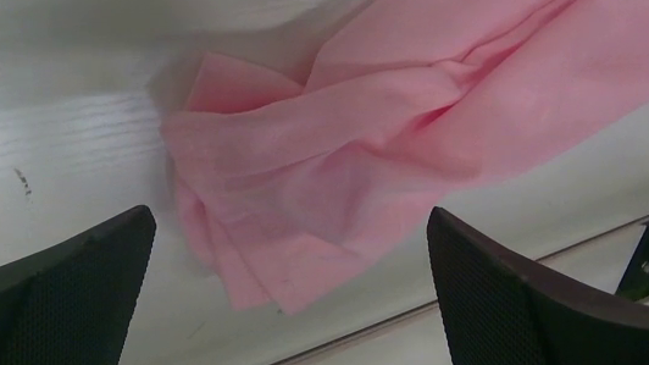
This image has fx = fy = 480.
Estimate the distance between the camera and the pink cloth at (548, 21).
=> 0.231 m
How far do the fingertips need to slide left or right to match up with the pink cloth at (548, 21)?
=> 0.123 m to the right
